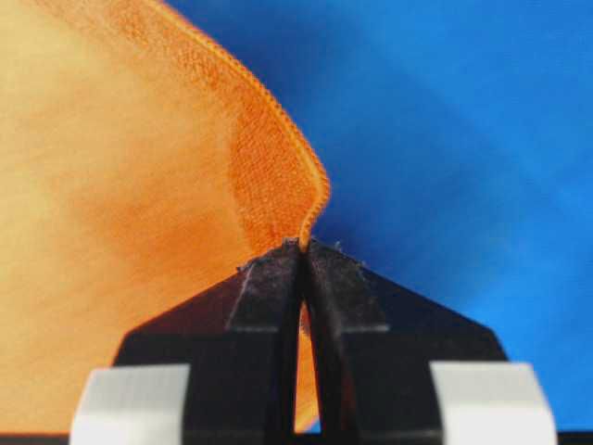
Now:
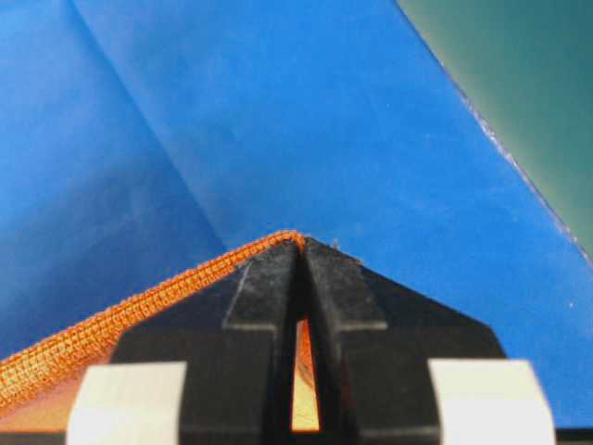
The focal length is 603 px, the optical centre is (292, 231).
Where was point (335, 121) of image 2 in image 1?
out of view
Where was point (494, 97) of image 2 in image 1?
out of view
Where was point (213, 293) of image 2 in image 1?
on the gripper
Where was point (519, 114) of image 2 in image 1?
out of view
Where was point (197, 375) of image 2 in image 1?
on the gripper
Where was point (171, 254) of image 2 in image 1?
out of view
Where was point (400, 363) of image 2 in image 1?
on the gripper
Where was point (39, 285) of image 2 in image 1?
out of view
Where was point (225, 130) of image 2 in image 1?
out of view
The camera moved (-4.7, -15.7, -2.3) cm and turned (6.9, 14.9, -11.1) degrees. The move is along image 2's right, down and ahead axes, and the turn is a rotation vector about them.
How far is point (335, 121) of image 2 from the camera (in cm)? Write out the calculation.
In image 1: out of view, so can't triangulate
Depth by eye ≈ 35.4 cm
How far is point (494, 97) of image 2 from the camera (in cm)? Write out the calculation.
In image 1: out of view, so can't triangulate
Depth by eye ≈ 36.4 cm
